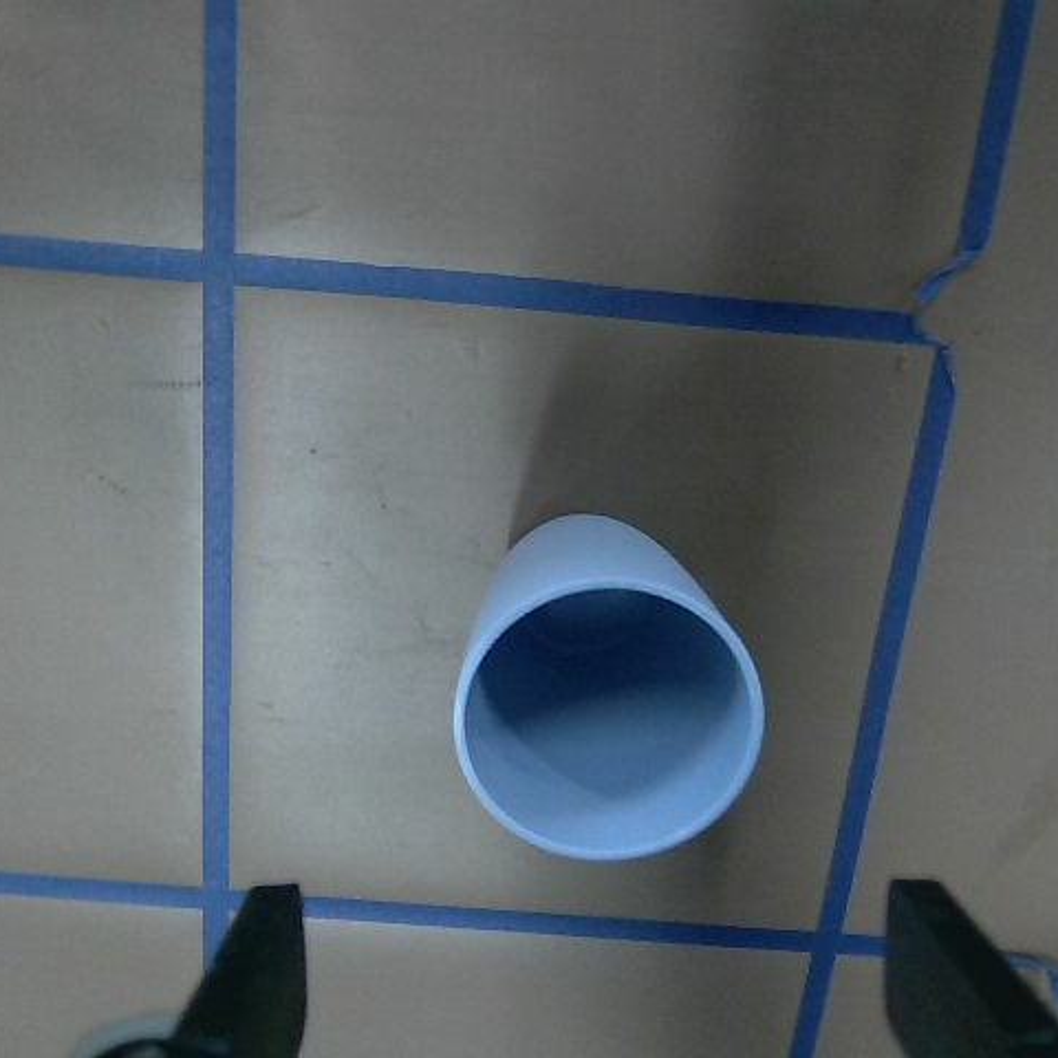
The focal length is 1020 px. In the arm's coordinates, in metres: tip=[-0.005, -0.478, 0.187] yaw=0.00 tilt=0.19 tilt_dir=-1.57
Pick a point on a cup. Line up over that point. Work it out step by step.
Cup: pixel (611, 710)
Going straight down, the gripper lands at: (556, 532)
Offset right in the image ≈ 0.017 m
Offset up in the image ≈ -0.051 m
Image right, in the arm's axes = (cos(yaw), sin(yaw)) = (cos(0.00), sin(0.00)) = (1.000, 0.000)
Image up, in the arm's axes = (-sin(yaw), cos(yaw)) = (0.000, 1.000)
Move = offset right × image right + offset up × image up = 0.017 × (1.000, 0.000) + (-0.051) × (0.000, 1.000) = (0.017, -0.051) m
Goal = tip + move = (-0.005, -0.478) + (0.017, -0.051) = (0.012, -0.529) m
Length of the move = √(0.017² + (-0.051)²) = 0.054 m
Lined up before the move (within 0.02 m)? 0.054 ≥ 0.02, so no
